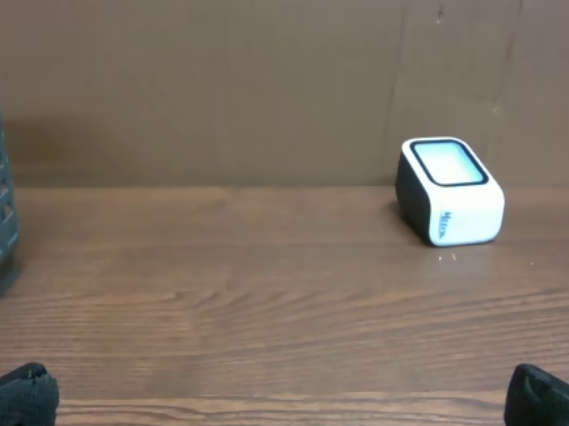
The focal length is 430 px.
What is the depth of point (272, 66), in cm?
56.1
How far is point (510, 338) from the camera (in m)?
0.350
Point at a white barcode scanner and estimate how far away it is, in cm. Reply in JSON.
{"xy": [450, 195], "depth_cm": 45.7}
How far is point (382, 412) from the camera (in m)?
0.289
